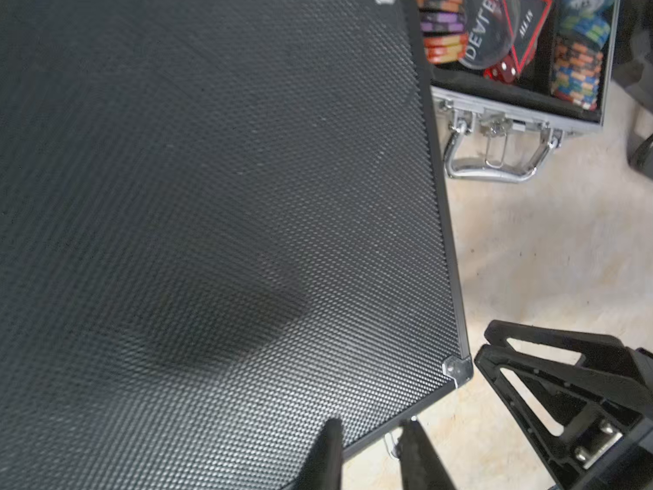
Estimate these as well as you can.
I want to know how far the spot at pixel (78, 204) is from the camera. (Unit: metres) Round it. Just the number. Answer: 0.10
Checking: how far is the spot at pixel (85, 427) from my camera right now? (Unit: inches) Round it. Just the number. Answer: 4
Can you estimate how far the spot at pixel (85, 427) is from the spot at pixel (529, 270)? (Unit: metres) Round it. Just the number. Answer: 0.32
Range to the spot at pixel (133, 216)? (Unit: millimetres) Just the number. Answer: 103
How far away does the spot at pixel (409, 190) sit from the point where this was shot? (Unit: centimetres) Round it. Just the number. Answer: 13
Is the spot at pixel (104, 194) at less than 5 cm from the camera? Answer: no
